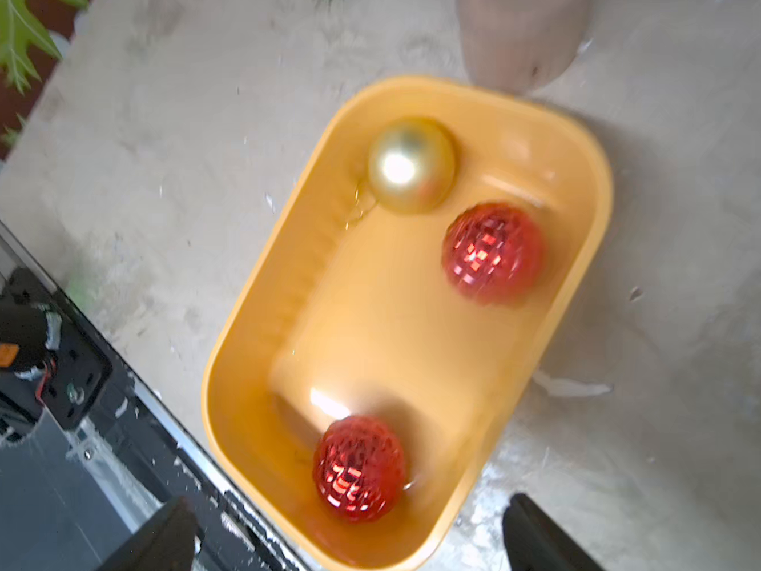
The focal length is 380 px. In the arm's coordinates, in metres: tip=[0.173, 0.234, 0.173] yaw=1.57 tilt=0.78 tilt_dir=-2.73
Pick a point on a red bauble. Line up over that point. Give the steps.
Red bauble: pixel (358, 472)
Spot straight below the gripper: (444, 447)
Offset right in the image ≈ -0.040 m
Offset up in the image ≈ -0.010 m
Image right, in the arm's axes = (cos(yaw), sin(yaw)) = (cos(1.57), sin(1.57)) = (0.001, 1.000)
Image up, in the arm's axes = (-sin(yaw), cos(yaw)) = (-1.000, 0.001)
Move = offset right * image right + offset up * image up = -0.040 * (0.001, 1.000) + (-0.010) * (-1.000, 0.001) = (0.010, -0.040) m
New position = tip + move = (0.173, 0.234) + (0.010, -0.040) = (0.183, 0.194) m
Length of the move = sqrt(0.010^2 + (-0.040)^2) = 0.041 m
Lined up before the move (within 0.02 m)? 0.041 >= 0.02, so no
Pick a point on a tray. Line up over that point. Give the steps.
Tray: pixel (351, 332)
Spot straight below the gripper: (444, 447)
Offset right in the image ≈ -0.061 m
Offset up in the image ≈ 0.070 m
Image right, in the arm's axes = (cos(yaw), sin(yaw)) = (cos(1.57), sin(1.57)) = (0.001, 1.000)
Image up, in the arm's axes = (-sin(yaw), cos(yaw)) = (-1.000, 0.001)
Move = offset right * image right + offset up * image up = -0.061 * (0.001, 1.000) + 0.070 * (-1.000, 0.001) = (-0.070, -0.061) m
New position = tip + move = (0.173, 0.234) + (-0.070, -0.061) = (0.103, 0.173) m
Length of the move = sqrt((-0.070)^2 + (-0.061)^2) = 0.093 m
Lined up before the move (within 0.02 m)? 0.093 >= 0.02, so no
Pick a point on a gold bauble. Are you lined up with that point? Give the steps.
Gold bauble: pixel (412, 155)
Spot straight below the gripper: (444, 447)
Offset right in the image ≈ -0.004 m
Offset up in the image ≈ 0.161 m
Image right, in the arm's axes = (cos(yaw), sin(yaw)) = (cos(1.57), sin(1.57)) = (0.001, 1.000)
Image up, in the arm's axes = (-sin(yaw), cos(yaw)) = (-1.000, 0.001)
Move = offset right * image right + offset up * image up = -0.004 * (0.001, 1.000) + 0.161 * (-1.000, 0.001) = (-0.161, -0.004) m
New position = tip + move = (0.173, 0.234) + (-0.161, -0.004) = (0.012, 0.230) m
Length of the move = sqrt((-0.161)^2 + (-0.004)^2) = 0.161 m
Lined up (within 0.02 m)? 0.161 >= 0.02, so no
